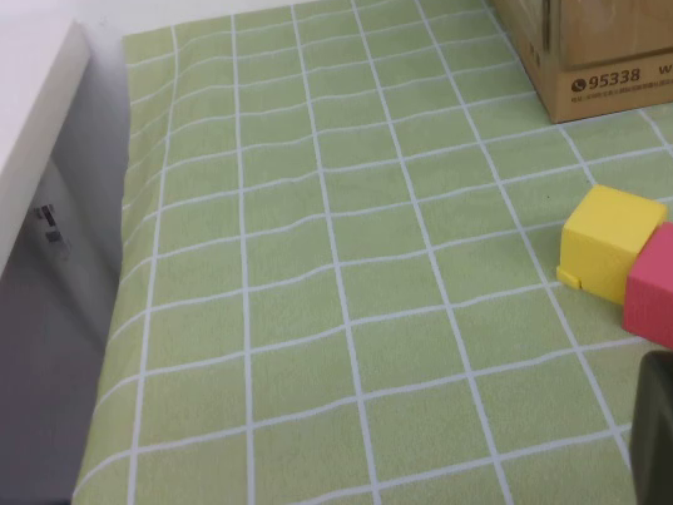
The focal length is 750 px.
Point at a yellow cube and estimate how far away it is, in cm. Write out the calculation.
Position in the image: (610, 239)
Endpoints: (581, 287), (628, 194)
Size in pixels = √((628 - 581)² + (287 - 194)²) = 104 px
Actual size ≈ 4.9 cm
Distance from the camera = focal length · actual size / size in pixels = 750 · 4.9 / 104 = 35.3 cm
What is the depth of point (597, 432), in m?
0.303
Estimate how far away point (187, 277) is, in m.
0.398
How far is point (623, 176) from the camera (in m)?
0.418
